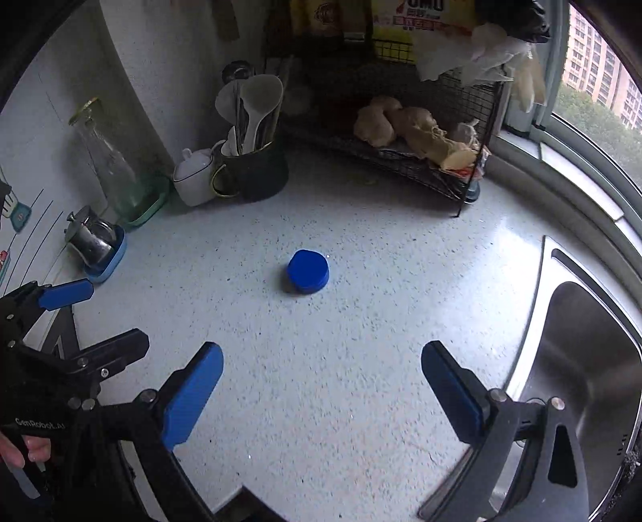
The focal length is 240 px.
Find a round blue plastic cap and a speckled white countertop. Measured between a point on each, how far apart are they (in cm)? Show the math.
Round blue plastic cap: pixel (308, 272), depth ≈ 25.0 cm
Speckled white countertop: pixel (361, 313), depth ≈ 24.5 cm
Offset in the image plane ≈ 6.9 cm
Depth offset = 25.0 − 24.5 = 0.5 cm
Distance = √(offset in the image plane² + depth offset²) = √(6.9² + 0.5²) = 6.9 cm
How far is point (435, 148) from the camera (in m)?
0.250
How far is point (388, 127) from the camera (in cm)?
26.6
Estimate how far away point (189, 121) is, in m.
0.301
